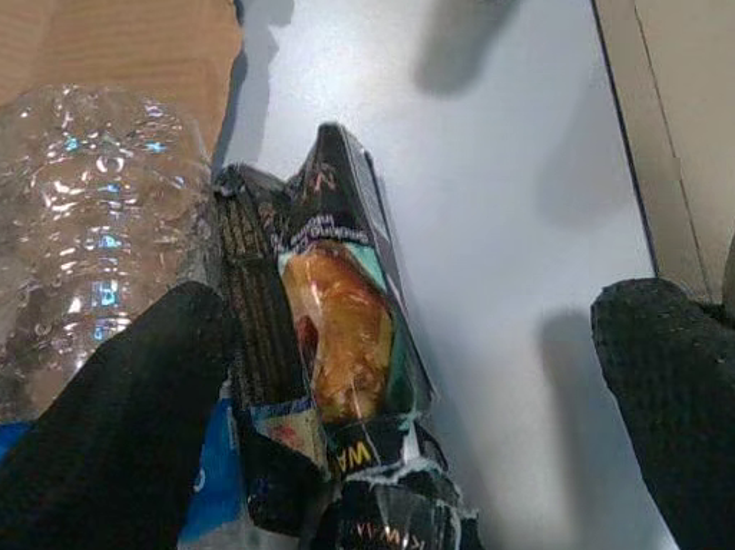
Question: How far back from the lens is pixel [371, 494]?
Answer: 9.0 centimetres

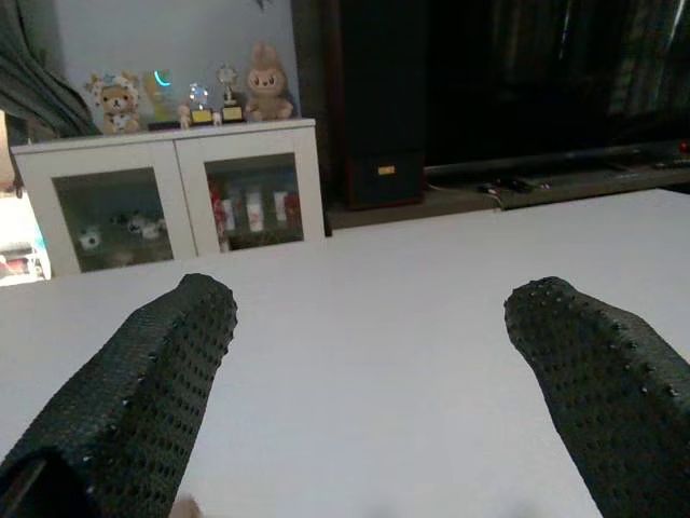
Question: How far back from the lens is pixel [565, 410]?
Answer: 8.3 centimetres

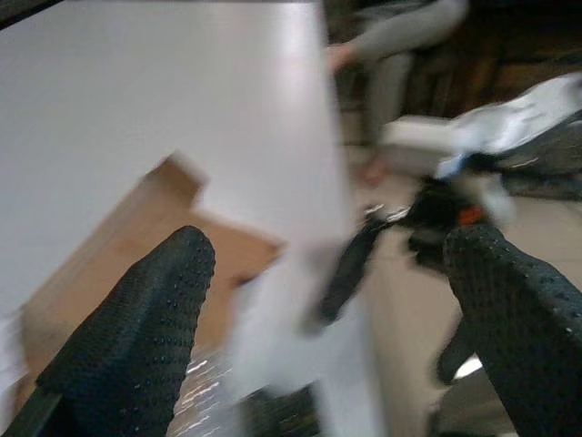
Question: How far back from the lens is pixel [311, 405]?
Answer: 20.7 centimetres

